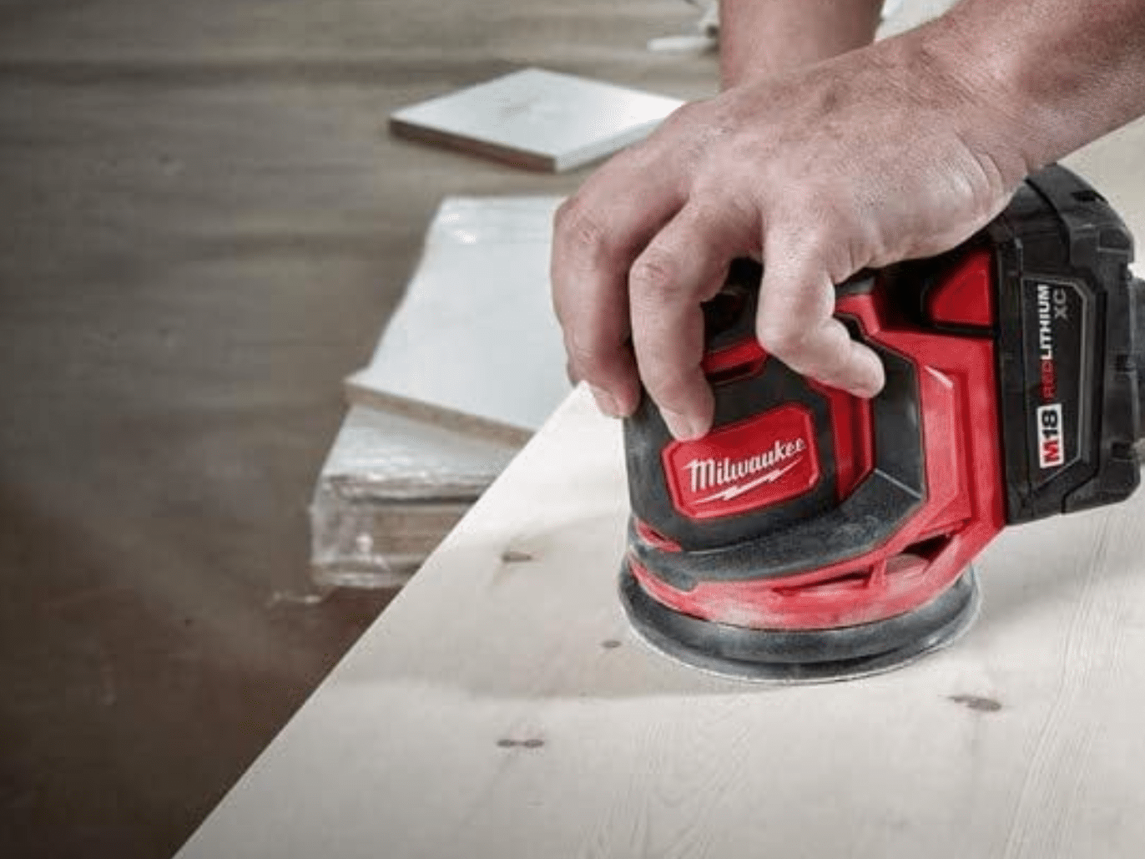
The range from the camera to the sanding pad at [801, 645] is 1173 mm.
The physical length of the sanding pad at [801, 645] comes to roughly 124 mm.
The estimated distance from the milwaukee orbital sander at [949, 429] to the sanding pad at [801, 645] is 102 mm.
